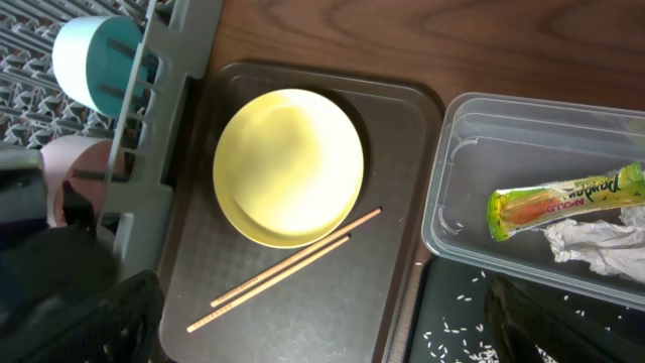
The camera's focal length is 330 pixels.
Input: How far apart, point to point, are point [408, 167] and point [262, 72]? I need it in millimeters. Return JSON.
Output: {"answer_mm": 223}
Input: How far apart, point to point, are point [195, 175] and point [206, 251]? I need it in millimeters. Return JSON.
Output: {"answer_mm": 101}
Input: How far apart, point to point, are point [45, 86] and point [118, 178]? I need it in millimeters. Return JSON.
Output: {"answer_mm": 288}
Input: Depth to point [118, 178], please. I need it in millimeters. Return JSON.
Output: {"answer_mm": 365}
